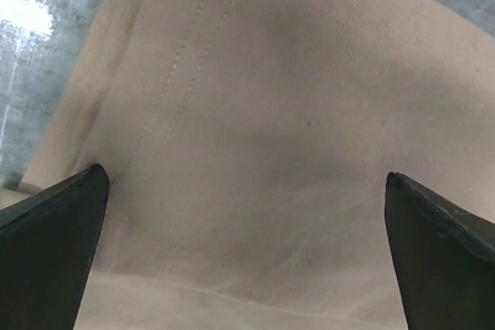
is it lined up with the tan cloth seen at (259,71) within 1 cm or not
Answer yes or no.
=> No.
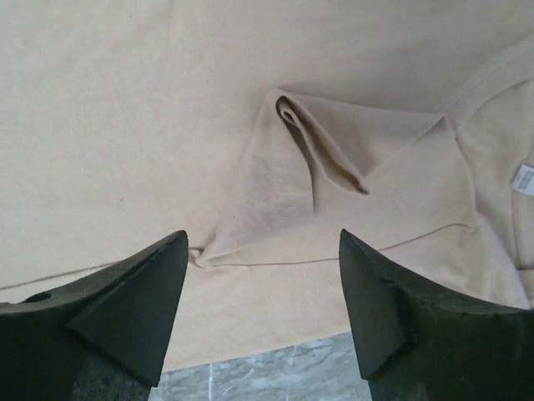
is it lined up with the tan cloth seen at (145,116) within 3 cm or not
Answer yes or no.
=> No.
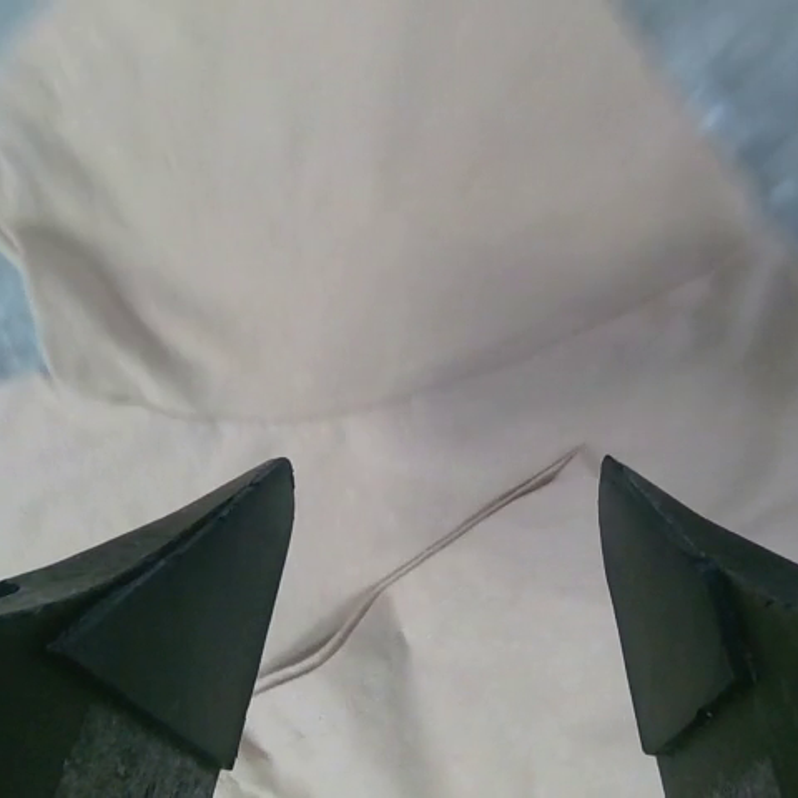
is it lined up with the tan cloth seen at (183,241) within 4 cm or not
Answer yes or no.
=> No.
